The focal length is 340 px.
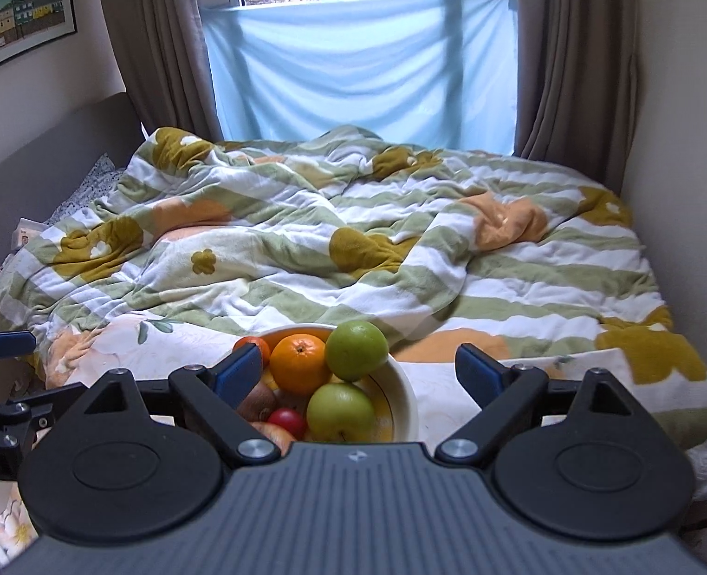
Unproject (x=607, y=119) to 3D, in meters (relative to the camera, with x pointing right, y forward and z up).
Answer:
(0.911, 0.874, 0.582)

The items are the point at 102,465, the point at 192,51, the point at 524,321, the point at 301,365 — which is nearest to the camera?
the point at 102,465

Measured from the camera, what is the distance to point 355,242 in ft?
2.295

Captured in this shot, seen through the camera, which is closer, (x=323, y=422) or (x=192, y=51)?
(x=323, y=422)

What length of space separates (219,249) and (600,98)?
1299 mm

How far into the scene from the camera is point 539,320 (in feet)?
1.738

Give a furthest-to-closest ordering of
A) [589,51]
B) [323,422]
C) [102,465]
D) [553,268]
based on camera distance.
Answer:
[589,51] > [553,268] > [323,422] > [102,465]

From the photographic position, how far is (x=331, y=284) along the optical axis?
696mm

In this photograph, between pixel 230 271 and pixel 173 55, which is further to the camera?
pixel 173 55

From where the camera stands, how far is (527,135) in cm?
109.2

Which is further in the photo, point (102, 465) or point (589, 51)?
point (589, 51)

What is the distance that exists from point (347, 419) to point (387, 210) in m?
0.684

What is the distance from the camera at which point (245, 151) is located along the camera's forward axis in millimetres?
1156

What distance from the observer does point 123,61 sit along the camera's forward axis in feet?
3.500

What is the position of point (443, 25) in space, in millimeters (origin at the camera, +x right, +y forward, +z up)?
(335, 978, 963)

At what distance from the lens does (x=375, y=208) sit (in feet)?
2.873

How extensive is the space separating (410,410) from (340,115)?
1.349m

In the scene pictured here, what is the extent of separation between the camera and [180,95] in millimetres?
1188

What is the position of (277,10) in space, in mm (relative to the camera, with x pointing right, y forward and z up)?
(-311, 1036, 1105)

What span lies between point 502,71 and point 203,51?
1.202 m

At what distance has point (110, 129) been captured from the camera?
114.6 cm

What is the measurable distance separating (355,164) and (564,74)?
79.5cm

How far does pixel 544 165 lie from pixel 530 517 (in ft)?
4.033
